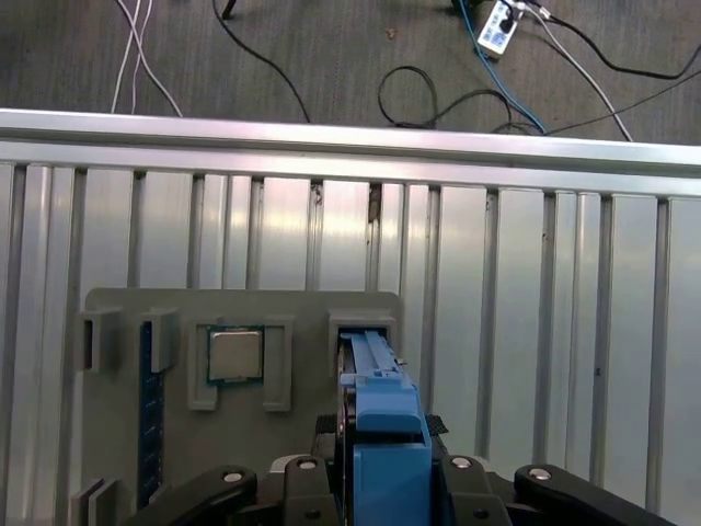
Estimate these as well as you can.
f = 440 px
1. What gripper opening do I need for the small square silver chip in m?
I'd say 0.032 m.
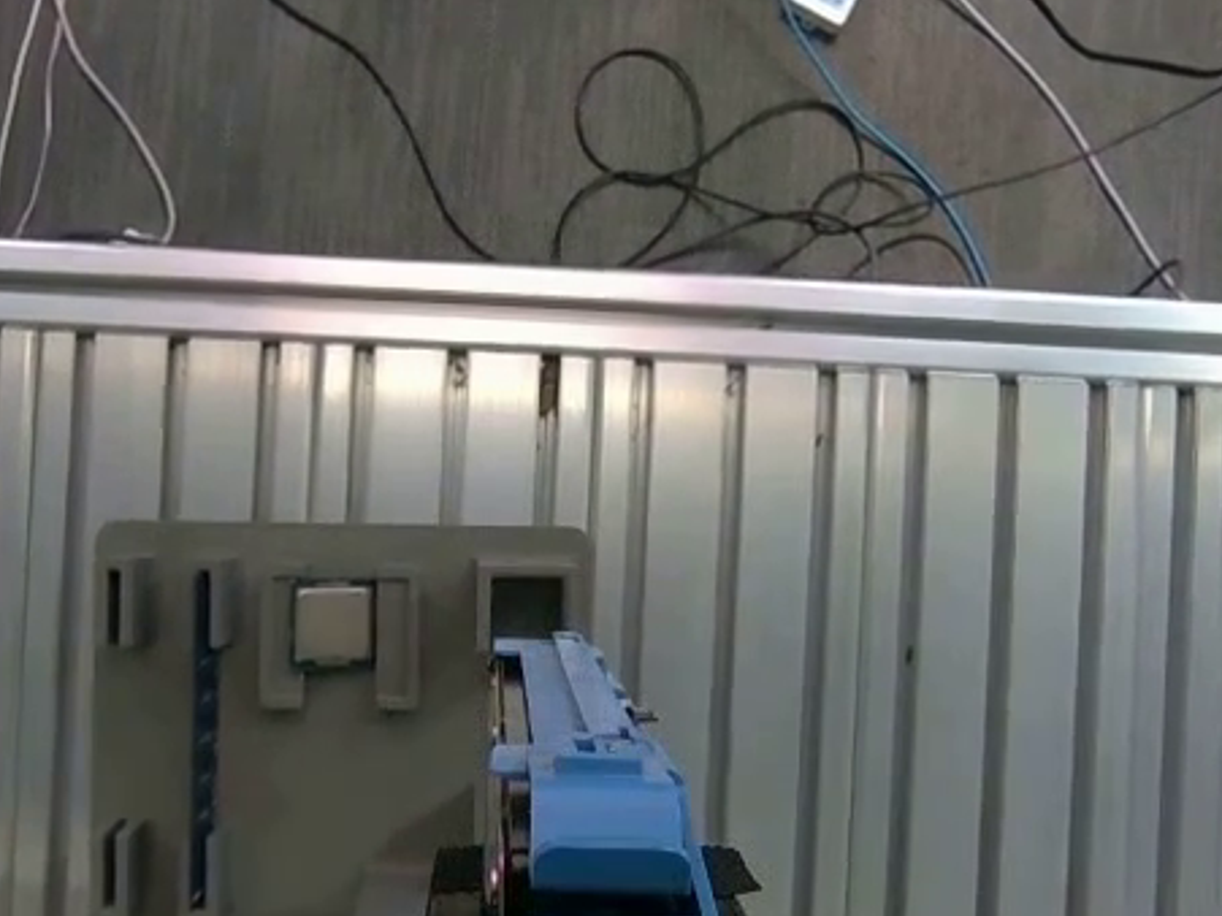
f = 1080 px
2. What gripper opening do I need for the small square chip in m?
I'd say 0.032 m.
